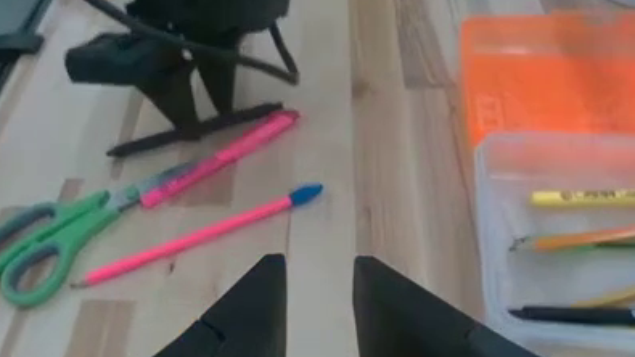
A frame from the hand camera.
Input: From the camera, how far is the surface at (37, 36)?
A) 1827 millimeters
B) 953 millimeters
C) 497 millimeters
Output: C
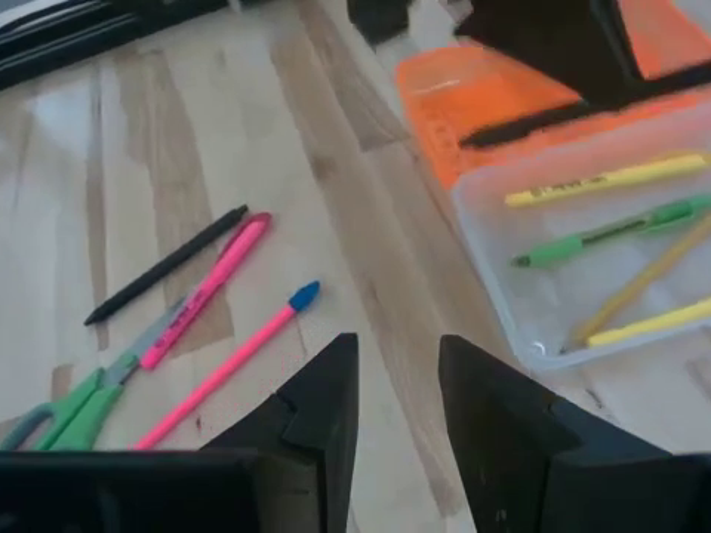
Input: From the camera, how far is the surface at (31, 175)?
A) 449 millimeters
B) 1151 millimeters
C) 719 millimeters
D) 281 millimeters
Output: A
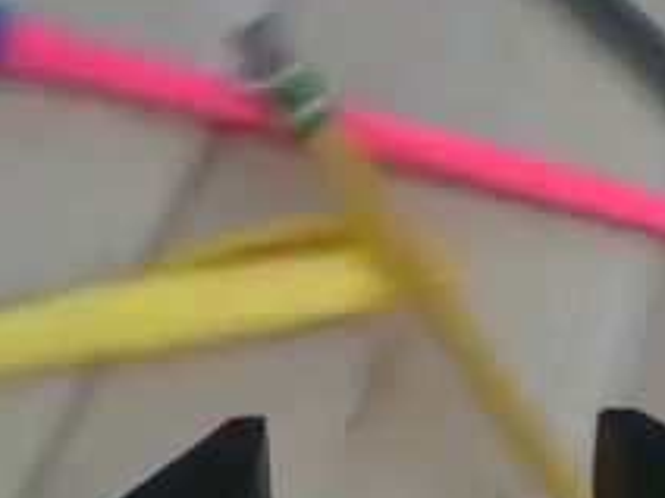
Input: From the camera, how far is the surface at (230, 29)?
A) 723 millimeters
B) 180 millimeters
C) 1449 millimeters
D) 360 millimeters
Output: B
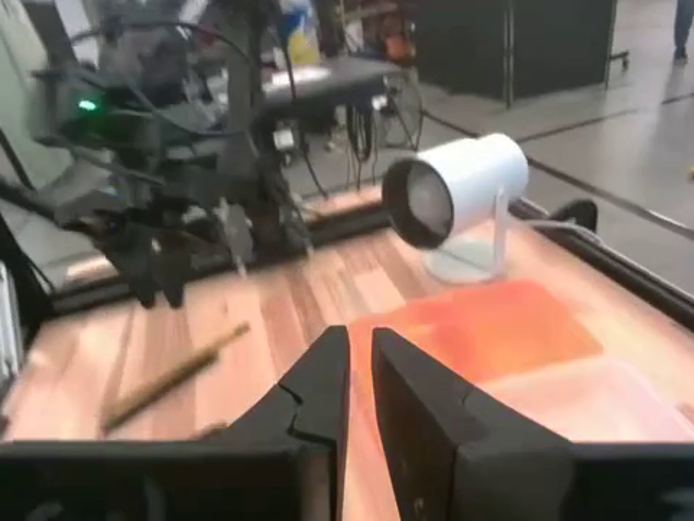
Input: From the camera, how far is the surface at (600, 26)?
A) 2580 millimeters
B) 1722 millimeters
C) 3865 millimeters
D) 5790 millimeters
Output: C
